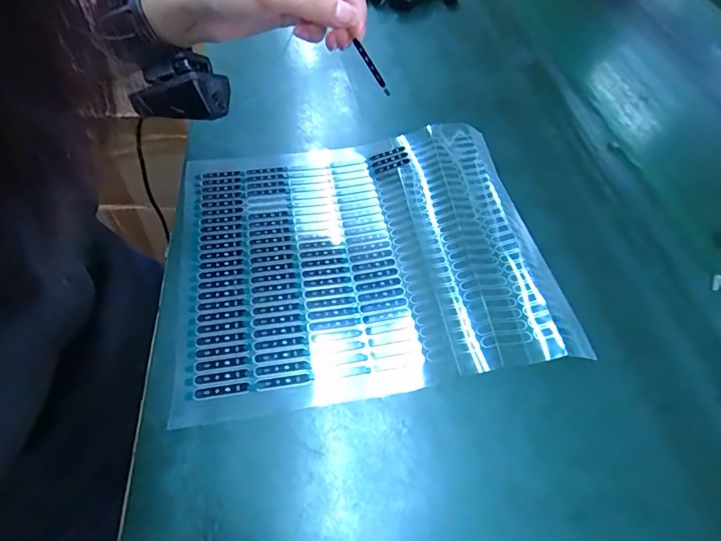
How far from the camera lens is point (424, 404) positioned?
0.934ft

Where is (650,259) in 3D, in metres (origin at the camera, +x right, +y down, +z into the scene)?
(0.230, -0.009, 0.370)

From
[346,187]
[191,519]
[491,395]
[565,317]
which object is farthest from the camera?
[346,187]

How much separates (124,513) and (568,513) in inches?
9.20

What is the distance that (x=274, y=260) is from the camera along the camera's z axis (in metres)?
0.346

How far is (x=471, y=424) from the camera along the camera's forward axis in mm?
276

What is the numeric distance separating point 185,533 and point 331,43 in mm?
298

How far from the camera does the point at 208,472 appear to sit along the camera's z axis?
0.256 meters

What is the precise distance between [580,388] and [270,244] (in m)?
0.235

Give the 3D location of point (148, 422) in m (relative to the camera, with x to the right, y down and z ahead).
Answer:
(-0.123, 0.088, 0.271)

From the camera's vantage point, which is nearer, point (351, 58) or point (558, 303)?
point (558, 303)

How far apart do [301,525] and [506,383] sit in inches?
5.59

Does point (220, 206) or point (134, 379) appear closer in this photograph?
point (134, 379)

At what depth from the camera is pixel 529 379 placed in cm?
28.6

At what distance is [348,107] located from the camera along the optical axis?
0.490 m

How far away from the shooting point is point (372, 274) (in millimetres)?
343

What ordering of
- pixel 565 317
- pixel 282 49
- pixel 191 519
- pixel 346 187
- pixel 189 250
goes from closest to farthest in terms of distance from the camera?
pixel 191 519, pixel 565 317, pixel 189 250, pixel 346 187, pixel 282 49

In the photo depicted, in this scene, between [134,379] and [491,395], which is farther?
[134,379]

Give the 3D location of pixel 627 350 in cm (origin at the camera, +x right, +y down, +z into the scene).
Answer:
(18.0, 5.4, 31.4)

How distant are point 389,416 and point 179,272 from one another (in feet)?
0.591

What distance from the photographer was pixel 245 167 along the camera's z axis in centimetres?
41.2

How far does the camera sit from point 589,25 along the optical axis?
0.730 meters

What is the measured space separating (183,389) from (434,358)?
0.508 ft
